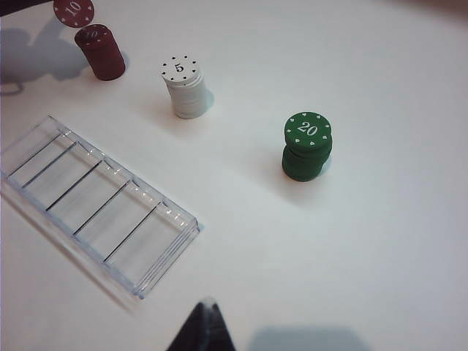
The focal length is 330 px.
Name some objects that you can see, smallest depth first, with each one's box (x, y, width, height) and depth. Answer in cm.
1. green poker chip stack: [282, 112, 50, 69], 27.6 cm
2. clear plastic tray: [1, 117, 199, 181], 30.4 cm
3. white poker chip stack: [161, 55, 48, 64], 32.4 cm
4. dark red chip stack: [75, 24, 51, 56], 36.7 cm

